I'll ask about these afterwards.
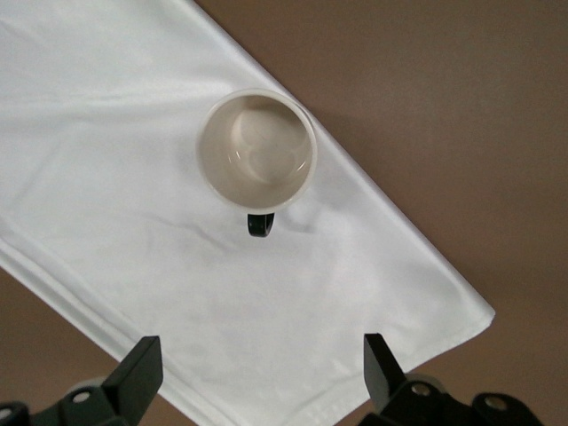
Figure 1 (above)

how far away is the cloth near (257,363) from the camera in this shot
37.7 cm.
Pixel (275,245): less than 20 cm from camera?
No.
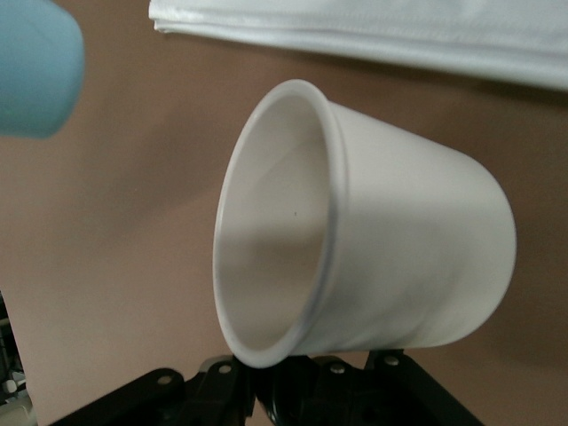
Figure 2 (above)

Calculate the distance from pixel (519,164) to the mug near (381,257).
11.2 cm.
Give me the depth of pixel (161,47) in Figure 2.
31.8 cm.
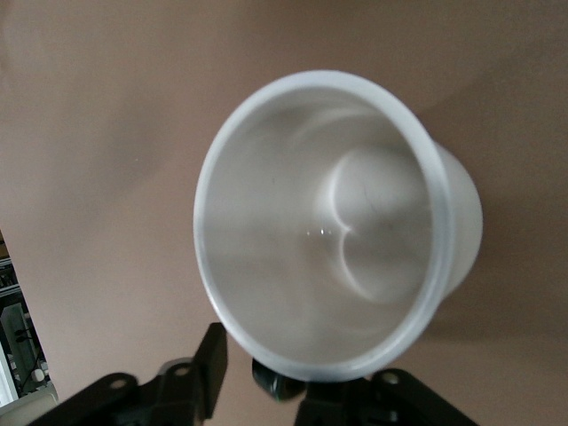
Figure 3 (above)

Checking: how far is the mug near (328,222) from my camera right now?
18.0 cm.
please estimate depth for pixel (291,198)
16.6 cm.
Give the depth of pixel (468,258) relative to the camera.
15.1 cm.
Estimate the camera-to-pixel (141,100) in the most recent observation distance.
31.5 cm.
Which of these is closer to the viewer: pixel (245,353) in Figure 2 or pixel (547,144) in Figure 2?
Pixel (245,353) in Figure 2.
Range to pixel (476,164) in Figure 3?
15.0 cm.
